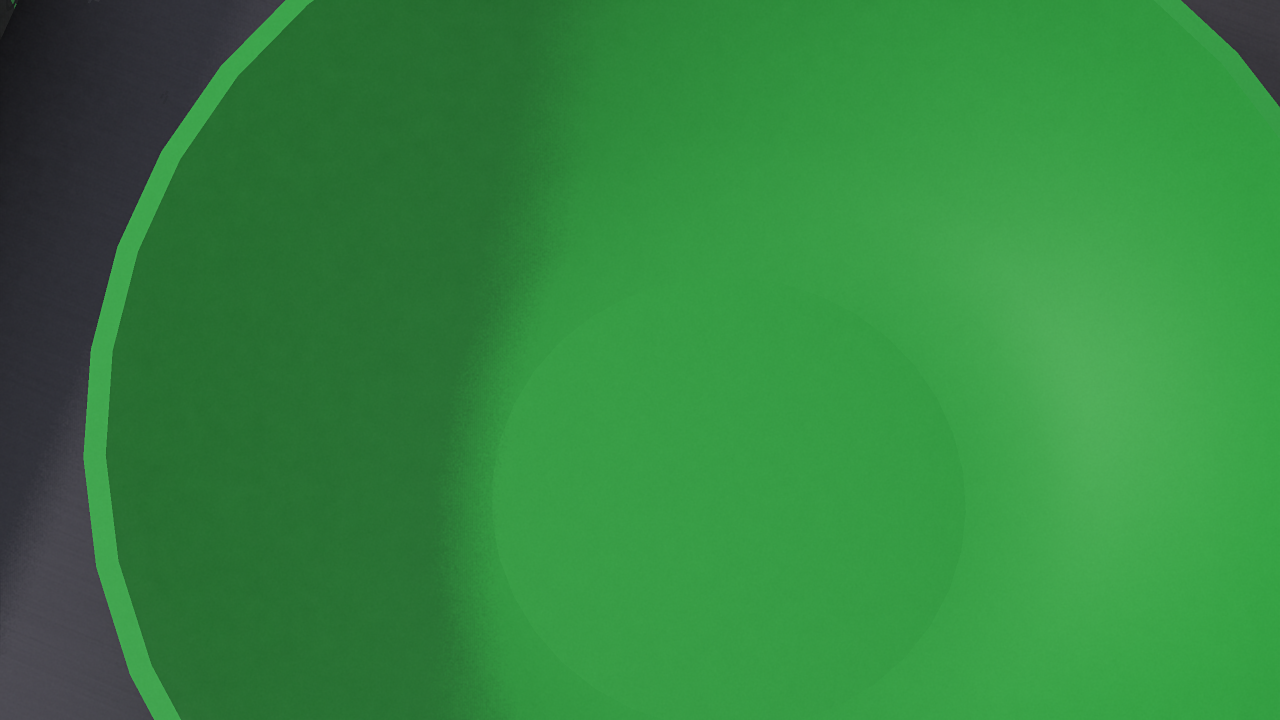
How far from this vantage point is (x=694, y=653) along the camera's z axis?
0.360 m

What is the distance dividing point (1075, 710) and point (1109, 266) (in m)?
0.069

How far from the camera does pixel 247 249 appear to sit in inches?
13.94

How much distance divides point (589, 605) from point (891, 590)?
0.151 feet

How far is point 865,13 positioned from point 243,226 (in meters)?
0.102

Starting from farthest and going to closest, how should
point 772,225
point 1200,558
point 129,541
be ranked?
point 772,225 → point 1200,558 → point 129,541

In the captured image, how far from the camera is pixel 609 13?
1.226 ft

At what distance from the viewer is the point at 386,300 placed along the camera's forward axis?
1.216ft

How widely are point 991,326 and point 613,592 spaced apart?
0.240 feet

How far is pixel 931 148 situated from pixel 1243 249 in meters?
0.053

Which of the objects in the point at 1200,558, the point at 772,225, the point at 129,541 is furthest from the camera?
the point at 772,225

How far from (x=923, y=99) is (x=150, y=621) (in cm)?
14.6

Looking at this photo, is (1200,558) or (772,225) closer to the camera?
(1200,558)

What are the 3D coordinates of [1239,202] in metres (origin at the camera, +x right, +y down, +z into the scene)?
(0.088, -0.023, 0.350)

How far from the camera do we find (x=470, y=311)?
0.377 m

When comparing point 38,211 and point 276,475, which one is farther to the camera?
point 38,211

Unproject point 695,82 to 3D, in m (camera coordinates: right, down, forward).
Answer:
(0.009, -0.044, 0.380)

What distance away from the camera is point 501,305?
0.379 metres

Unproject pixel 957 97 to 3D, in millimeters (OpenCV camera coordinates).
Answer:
(50, -41, 374)

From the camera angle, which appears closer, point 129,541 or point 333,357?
point 129,541

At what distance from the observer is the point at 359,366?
0.367m

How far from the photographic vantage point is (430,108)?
0.370 m

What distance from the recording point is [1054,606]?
35.9 cm
